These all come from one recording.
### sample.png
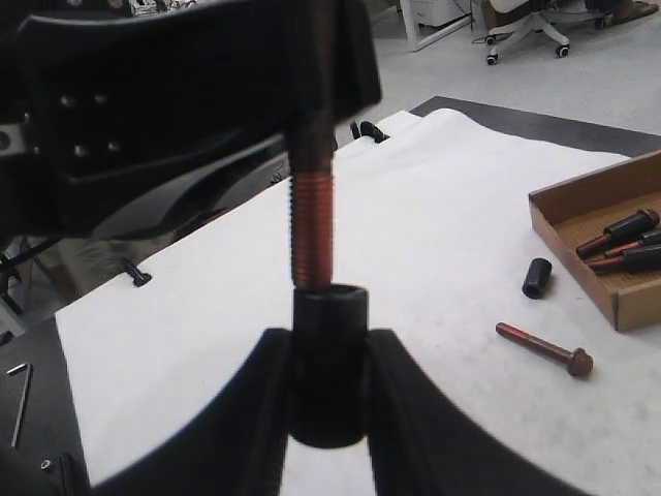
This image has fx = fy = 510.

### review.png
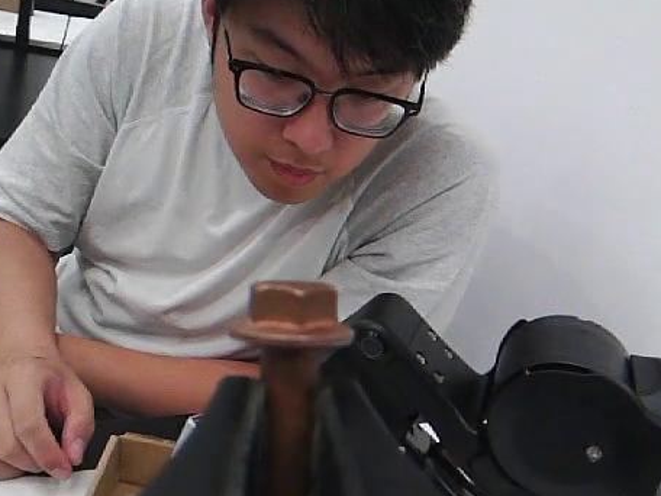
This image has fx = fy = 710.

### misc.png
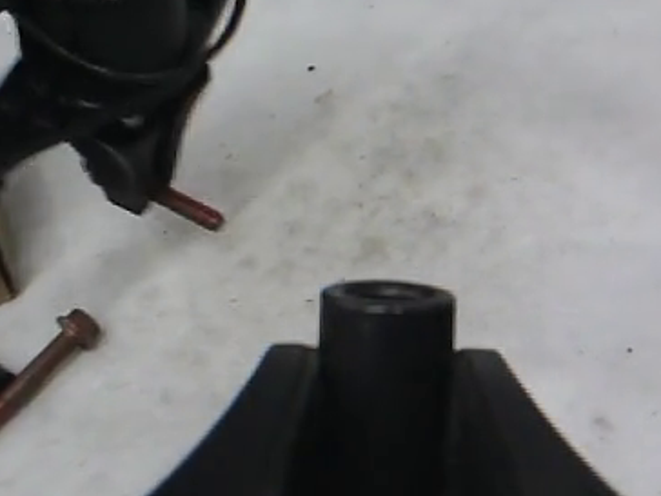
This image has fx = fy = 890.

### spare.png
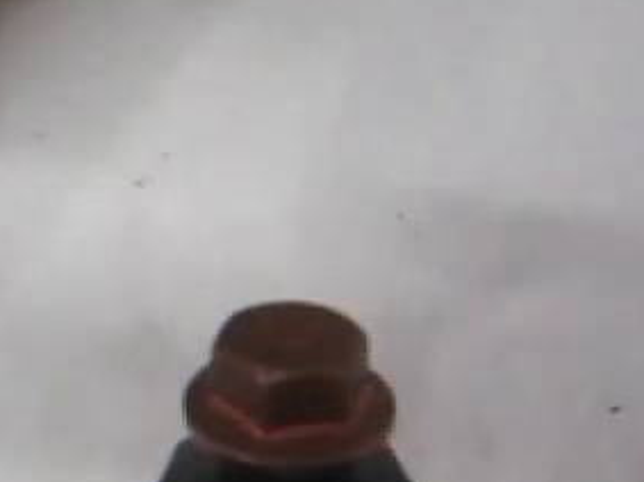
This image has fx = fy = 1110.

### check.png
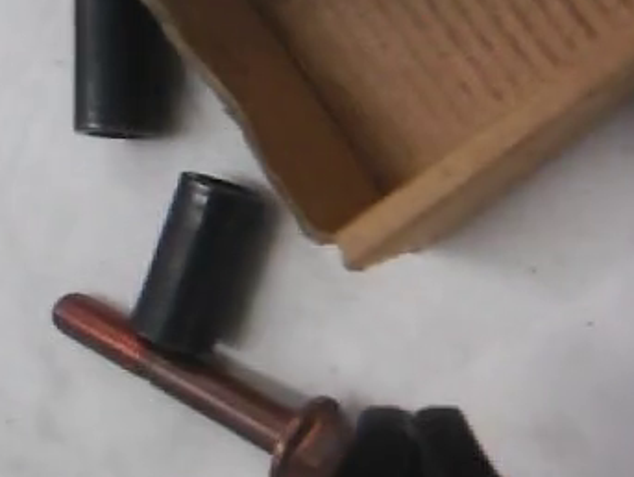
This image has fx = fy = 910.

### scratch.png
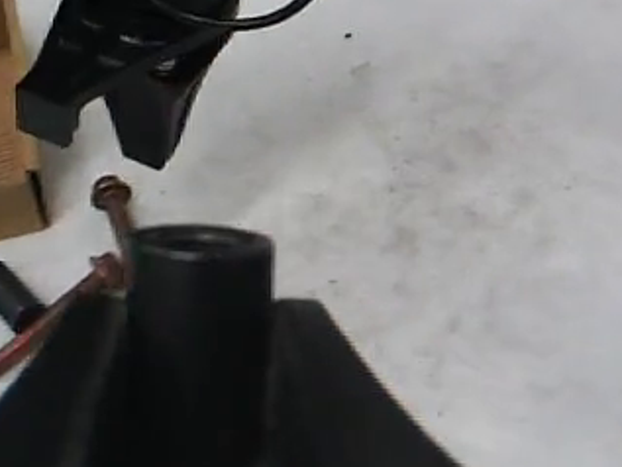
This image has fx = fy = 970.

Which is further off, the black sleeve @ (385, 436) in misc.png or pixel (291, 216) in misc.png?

pixel (291, 216) in misc.png

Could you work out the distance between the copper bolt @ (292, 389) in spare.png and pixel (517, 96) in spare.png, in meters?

0.064

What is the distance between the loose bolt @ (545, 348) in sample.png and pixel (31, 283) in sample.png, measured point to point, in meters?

2.827

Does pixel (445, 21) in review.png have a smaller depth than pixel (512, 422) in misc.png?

Nope

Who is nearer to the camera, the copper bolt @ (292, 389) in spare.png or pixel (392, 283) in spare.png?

copper bolt @ (292, 389) in spare.png

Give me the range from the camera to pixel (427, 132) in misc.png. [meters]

0.478

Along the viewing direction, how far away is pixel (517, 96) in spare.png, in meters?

0.147

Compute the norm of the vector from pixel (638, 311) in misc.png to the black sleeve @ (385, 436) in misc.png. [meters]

0.303

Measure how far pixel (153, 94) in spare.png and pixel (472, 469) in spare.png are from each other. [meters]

0.070

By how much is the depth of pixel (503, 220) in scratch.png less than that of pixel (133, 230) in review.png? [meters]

0.215

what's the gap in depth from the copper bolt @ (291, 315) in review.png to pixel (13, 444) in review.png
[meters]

0.379

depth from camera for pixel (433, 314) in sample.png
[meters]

0.452

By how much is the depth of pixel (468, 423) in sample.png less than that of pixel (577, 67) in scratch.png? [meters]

0.446

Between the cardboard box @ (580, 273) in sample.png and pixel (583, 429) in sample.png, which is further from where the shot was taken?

cardboard box @ (580, 273) in sample.png

